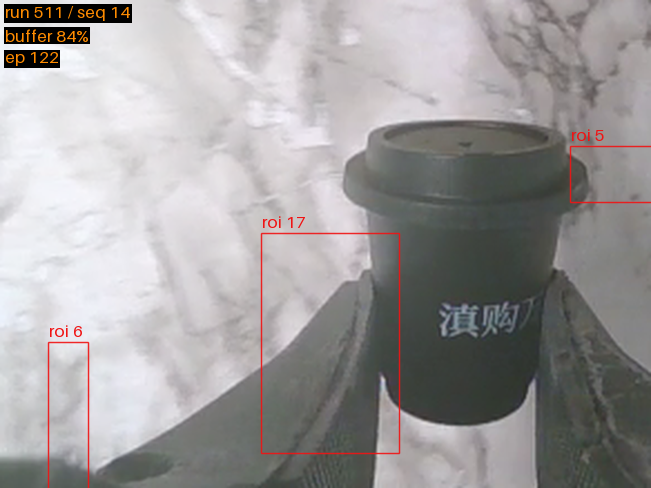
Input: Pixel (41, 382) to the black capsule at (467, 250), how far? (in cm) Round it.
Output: 13 centimetres
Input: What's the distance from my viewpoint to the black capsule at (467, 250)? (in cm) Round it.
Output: 12 centimetres
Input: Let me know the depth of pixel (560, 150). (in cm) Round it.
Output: 12 centimetres
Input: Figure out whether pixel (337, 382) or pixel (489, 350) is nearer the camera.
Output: pixel (337, 382)
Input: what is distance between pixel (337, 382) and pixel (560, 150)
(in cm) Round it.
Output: 5 centimetres
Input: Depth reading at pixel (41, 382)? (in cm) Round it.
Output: 22 centimetres
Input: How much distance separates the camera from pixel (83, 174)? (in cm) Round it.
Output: 21 centimetres
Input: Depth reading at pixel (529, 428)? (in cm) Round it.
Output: 23 centimetres
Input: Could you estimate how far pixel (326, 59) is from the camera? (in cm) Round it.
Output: 21 centimetres
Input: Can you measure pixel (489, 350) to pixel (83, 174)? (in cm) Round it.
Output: 12 centimetres
